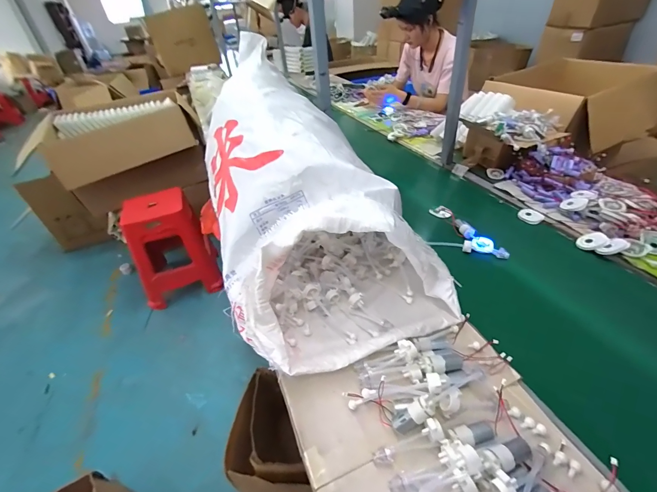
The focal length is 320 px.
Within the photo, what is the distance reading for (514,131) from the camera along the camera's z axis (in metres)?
1.02

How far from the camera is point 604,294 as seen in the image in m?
0.71

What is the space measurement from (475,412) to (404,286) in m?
0.26

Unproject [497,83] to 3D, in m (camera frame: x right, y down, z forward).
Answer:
(0.804, -0.778, 1.513)

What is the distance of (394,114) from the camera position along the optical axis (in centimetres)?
173.0

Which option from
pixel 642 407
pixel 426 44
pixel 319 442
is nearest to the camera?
pixel 319 442

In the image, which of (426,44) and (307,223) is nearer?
(307,223)

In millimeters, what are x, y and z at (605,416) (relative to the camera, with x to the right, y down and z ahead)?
(583, 361, 667)

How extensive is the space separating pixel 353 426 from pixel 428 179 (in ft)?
3.40

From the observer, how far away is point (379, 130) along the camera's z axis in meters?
1.58

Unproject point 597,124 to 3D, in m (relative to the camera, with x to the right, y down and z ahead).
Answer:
(1.501, -0.683, 1.771)

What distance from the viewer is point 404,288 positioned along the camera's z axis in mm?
655

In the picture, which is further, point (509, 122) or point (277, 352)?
point (509, 122)

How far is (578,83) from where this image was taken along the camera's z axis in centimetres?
174.0

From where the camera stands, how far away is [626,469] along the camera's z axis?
0.62 metres

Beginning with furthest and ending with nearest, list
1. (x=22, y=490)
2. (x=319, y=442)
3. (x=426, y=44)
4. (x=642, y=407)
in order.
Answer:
1. (x=426, y=44)
2. (x=22, y=490)
3. (x=642, y=407)
4. (x=319, y=442)

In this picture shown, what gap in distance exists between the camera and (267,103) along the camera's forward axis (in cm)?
76.7

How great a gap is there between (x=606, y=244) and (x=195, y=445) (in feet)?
4.88

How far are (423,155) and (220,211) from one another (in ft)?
3.02

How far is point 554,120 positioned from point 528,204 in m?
0.41

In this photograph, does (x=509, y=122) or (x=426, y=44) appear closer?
(x=509, y=122)

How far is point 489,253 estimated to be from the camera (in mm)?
756

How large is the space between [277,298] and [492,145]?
89.8cm
